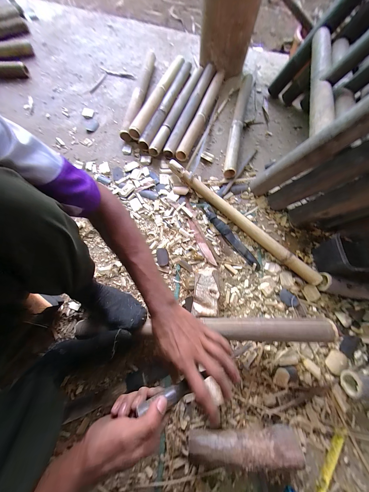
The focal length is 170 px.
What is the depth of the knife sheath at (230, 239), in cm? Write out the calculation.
Opposite edges: (202, 204), (259, 269)
Physical span: about 30.4 cm
Apparent span = sqrt((259 - 202)^2 + (269 - 204)^2) = 86 px
Distance from the camera = focal length * physical span / apparent span = 170 * 30.4 / 86 = 60.1 cm
